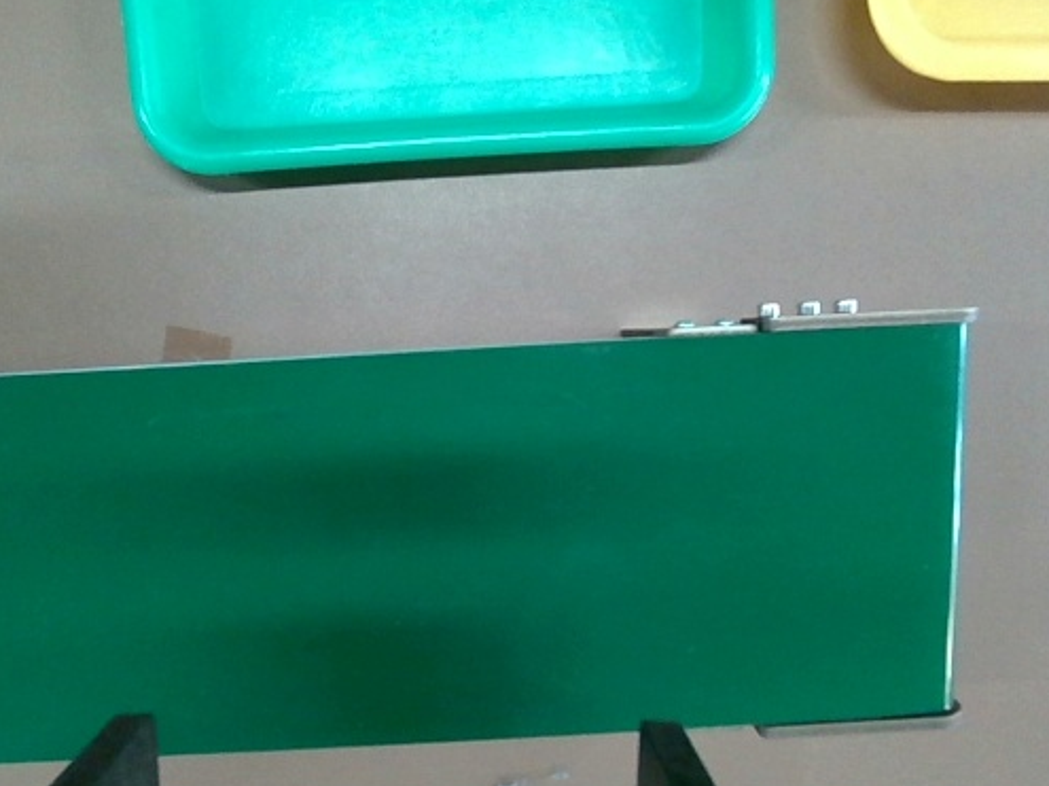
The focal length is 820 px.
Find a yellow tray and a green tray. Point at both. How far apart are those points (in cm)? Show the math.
Yellow tray: pixel (969, 5), depth ≈ 33.7 cm
Green tray: pixel (287, 49), depth ≈ 34.0 cm
Offset across the image ≈ 28.4 cm
Depth offset = 34.0 - 33.7 = 0.3 cm
Straight-line distance = sqrt(offset across the image^2 + depth offset^2) = sqrt(28.4^2 + 0.3^2) = 28.4 cm
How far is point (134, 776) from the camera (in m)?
0.140
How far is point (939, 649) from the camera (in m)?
0.312
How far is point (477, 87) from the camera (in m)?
0.342
